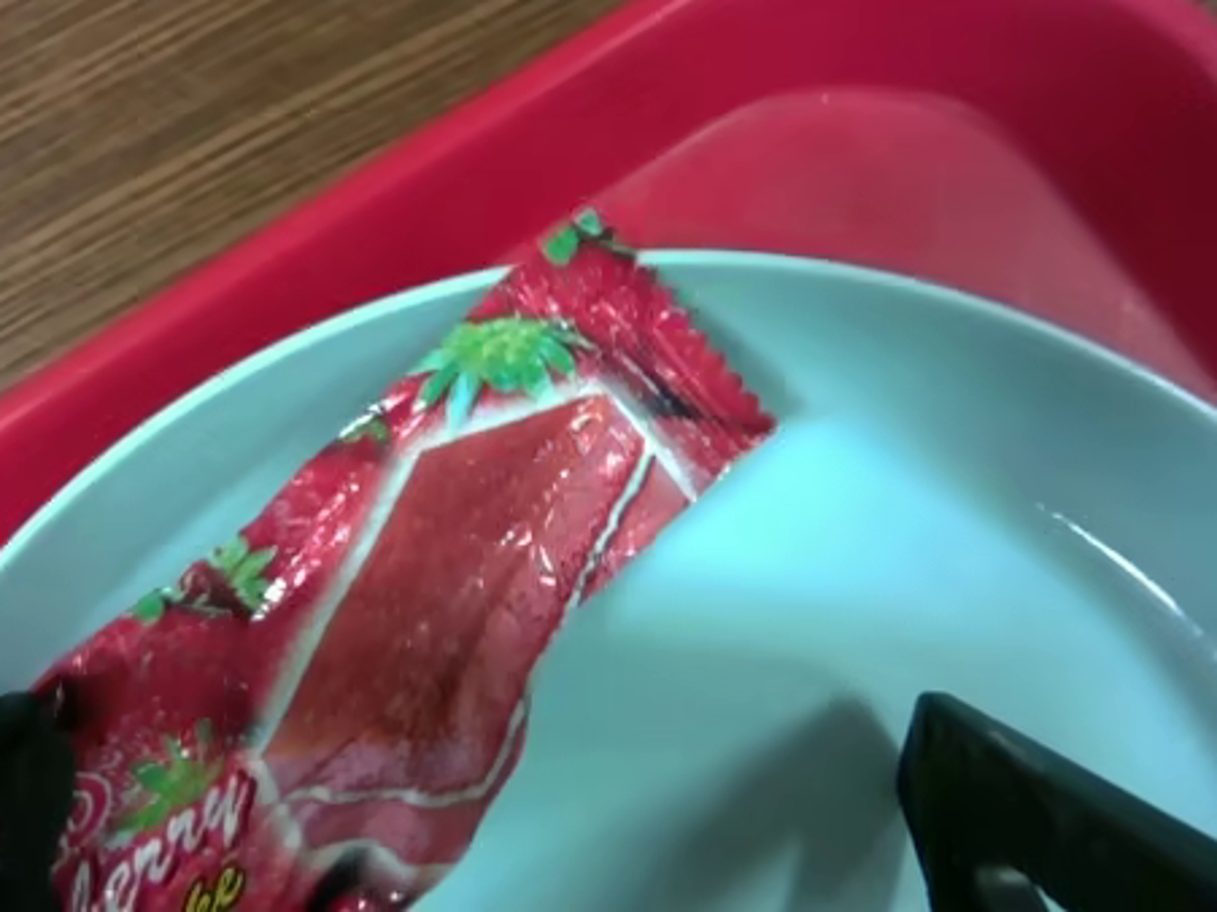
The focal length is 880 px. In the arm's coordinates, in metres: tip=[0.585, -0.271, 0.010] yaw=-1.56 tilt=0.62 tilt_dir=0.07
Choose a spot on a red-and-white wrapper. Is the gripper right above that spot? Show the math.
Red-and-white wrapper: pixel (427, 589)
Spot straight below the gripper: (475, 739)
Gap right in the image ≈ -0.005 m
Gap up in the image ≈ 0.017 m
Image right, in the arm's axes = (cos(yaw), sin(yaw)) = (cos(-1.56), sin(-1.56)) = (0.011, -1.000)
Image up, in the arm's axes = (-sin(yaw), cos(yaw)) = (1.000, 0.011)
Move = gap right × image right + gap up × image up = -0.005 × (0.011, -1.000) + 0.017 × (1.000, 0.011) = (0.017, 0.005) m
New position = tip + move = (0.585, -0.271) + (0.017, 0.005) = (0.602, -0.266) m
Length of the move = √(0.017² + 0.005²) = 0.018 m
Lined up (within 0.02 m)? 0.018 < 0.02, so yes
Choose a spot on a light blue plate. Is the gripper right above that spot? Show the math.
Light blue plate: pixel (916, 589)
Spot straight below the gripper: (475, 739)
Gap right in the image ≈ 0.049 m
Gap up in the image ≈ 0.016 m
Image right, in the arm's axes = (cos(yaw), sin(yaw)) = (cos(-1.56), sin(-1.56)) = (0.011, -1.000)
Image up, in the arm's axes = (-sin(yaw), cos(yaw)) = (1.000, 0.011)
Move = gap right × image right + gap up × image up = 0.049 × (0.011, -1.000) + 0.016 × (1.000, 0.011) = (0.017, -0.049) m
New position = tip + move = (0.585, -0.271) + (0.017, -0.049) = (0.602, -0.320) m
Length of the move = √(0.017² + (-0.049)²) = 0.052 m
Lined up (within 0.02 m)? 0.052 ≥ 0.02, so no
